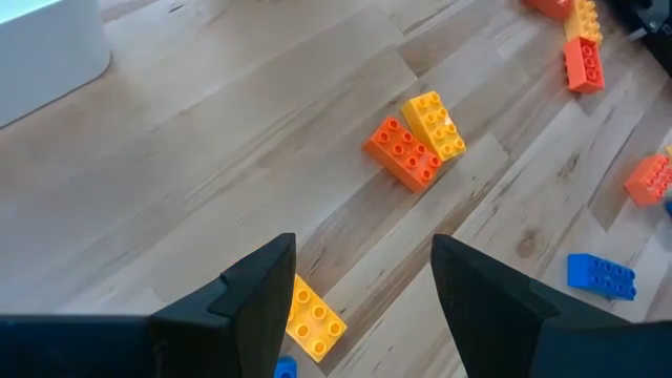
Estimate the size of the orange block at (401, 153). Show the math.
True span ≈ 6.3 cm
Edges: (376, 131), (432, 180)
Span in the image = √((432 − 376)² + (180 − 131)²) = 74 px
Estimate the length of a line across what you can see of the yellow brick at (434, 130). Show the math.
True span ≈ 6.2 cm
Edges: (416, 97), (450, 158)
Span in the image = √((450 − 416)² + (158 − 97)²) = 70 px
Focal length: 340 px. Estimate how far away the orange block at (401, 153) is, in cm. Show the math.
Distance = focal length × true span / span in the image = 340 × 6.3 / 74 = 28.9 cm
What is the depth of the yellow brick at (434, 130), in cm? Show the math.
Distance = focal length × true span / span in the image = 340 × 6.2 / 70 = 30.1 cm
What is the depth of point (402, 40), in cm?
34.5
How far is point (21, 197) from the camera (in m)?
0.212
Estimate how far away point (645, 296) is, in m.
0.371
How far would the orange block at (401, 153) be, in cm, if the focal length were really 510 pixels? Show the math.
Distance = focal length × true span / span in the image = 510 × 6.3 / 74 = 43.4 cm
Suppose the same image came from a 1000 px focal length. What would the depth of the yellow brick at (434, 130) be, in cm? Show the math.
Distance = focal length × true span / span in the image = 1000 × 6.2 / 70 = 88.6 cm
